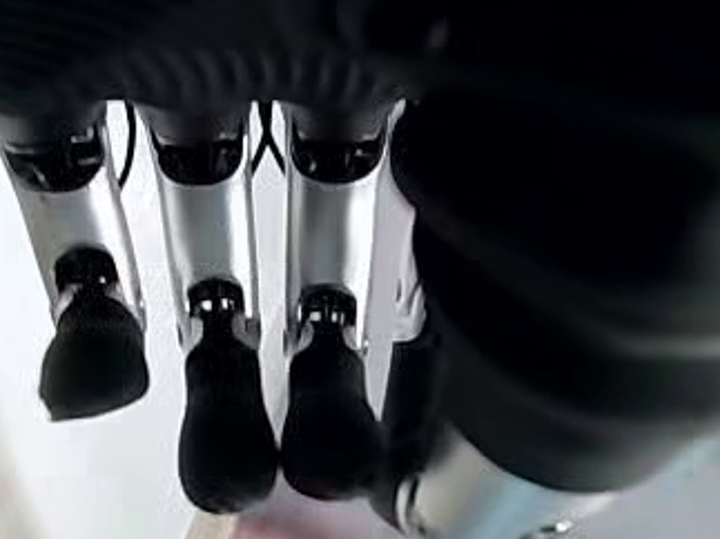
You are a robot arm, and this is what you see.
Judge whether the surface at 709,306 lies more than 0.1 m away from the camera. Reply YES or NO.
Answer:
NO
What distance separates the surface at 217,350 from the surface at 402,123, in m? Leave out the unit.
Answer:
0.076
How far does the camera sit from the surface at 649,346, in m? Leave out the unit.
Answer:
0.067
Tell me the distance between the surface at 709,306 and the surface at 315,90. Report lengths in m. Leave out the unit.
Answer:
0.046
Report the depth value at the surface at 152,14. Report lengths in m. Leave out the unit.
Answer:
0.070
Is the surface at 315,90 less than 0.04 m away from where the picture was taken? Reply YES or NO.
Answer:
NO
